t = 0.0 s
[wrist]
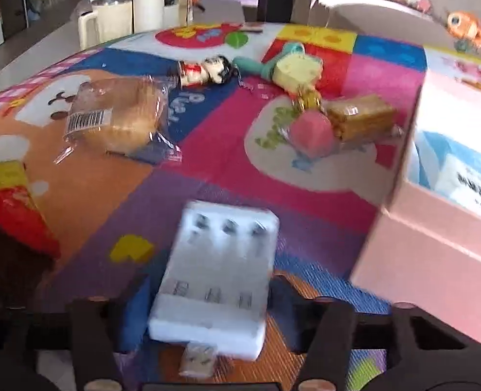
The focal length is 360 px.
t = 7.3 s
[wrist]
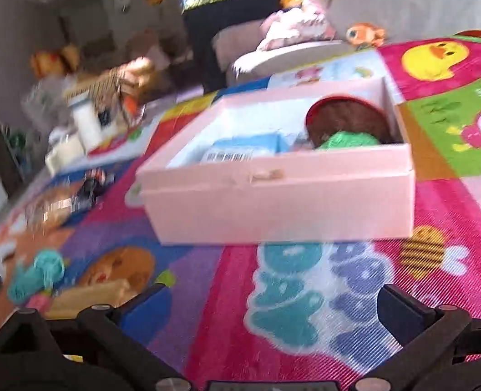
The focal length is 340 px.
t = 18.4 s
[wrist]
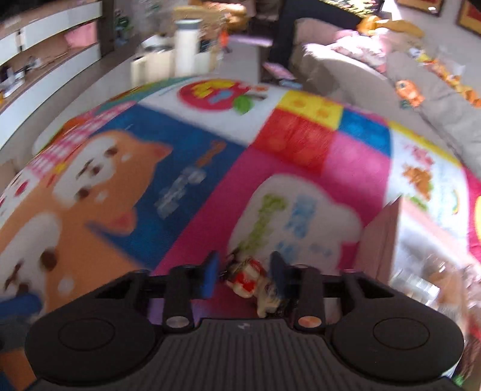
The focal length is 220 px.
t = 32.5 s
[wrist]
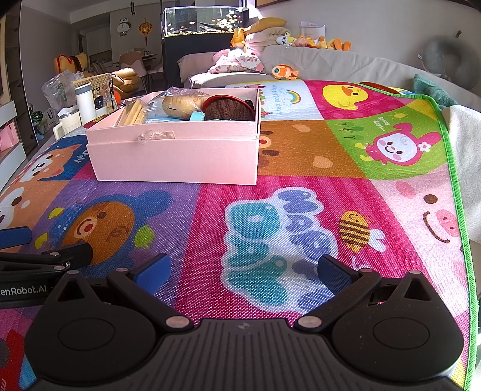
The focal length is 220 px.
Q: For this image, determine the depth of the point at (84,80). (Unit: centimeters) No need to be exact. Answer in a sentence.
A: The z-distance from the camera to the point at (84,80) is 71 cm.
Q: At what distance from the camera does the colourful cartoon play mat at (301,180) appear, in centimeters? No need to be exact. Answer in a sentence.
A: The z-distance from the camera to the colourful cartoon play mat at (301,180) is 24 cm.
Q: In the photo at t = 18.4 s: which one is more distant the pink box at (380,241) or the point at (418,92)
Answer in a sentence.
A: Between the pink box at (380,241) and the point at (418,92), the one lying at greater depth is the point at (418,92).
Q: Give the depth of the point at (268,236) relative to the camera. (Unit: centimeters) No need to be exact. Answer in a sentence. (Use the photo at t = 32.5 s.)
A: The distance from the camera to the point at (268,236) is 18 cm.
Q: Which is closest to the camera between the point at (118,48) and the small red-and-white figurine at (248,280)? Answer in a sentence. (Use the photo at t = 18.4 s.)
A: Out of the point at (118,48) and the small red-and-white figurine at (248,280), closest to the camera is the small red-and-white figurine at (248,280).
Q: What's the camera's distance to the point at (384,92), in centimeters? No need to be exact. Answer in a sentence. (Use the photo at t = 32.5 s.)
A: Looking through the camera, the point at (384,92) is about 41 cm away.
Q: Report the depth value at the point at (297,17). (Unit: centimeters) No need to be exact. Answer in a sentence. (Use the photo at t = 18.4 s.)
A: In camera coordinates, the point at (297,17) has a depth of 147 cm.
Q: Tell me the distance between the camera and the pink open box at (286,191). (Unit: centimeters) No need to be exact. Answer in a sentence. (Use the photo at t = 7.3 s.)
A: The pink open box at (286,191) sits 22 cm from the camera.
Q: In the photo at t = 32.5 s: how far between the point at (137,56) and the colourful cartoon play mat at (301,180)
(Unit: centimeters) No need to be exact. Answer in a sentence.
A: From the point at (137,56) to the colourful cartoon play mat at (301,180) it is 394 cm.
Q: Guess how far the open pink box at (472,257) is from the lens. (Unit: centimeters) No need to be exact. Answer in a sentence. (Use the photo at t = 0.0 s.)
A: Looking through the camera, the open pink box at (472,257) is about 13 cm away.
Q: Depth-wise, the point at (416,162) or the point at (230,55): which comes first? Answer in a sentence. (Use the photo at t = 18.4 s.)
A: Between the point at (230,55) and the point at (416,162), the nearer to the camera turns out to be the point at (416,162).
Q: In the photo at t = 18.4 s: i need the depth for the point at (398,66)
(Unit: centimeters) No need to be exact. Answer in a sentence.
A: The scene depth at the point at (398,66) is 109 cm.
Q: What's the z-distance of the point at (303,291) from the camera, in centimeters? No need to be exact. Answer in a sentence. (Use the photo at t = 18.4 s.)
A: Looking through the camera, the point at (303,291) is about 7 cm away.
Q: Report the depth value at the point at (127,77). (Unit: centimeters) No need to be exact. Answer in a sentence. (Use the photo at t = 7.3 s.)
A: The distance between the lens and the point at (127,77) is 214 cm.
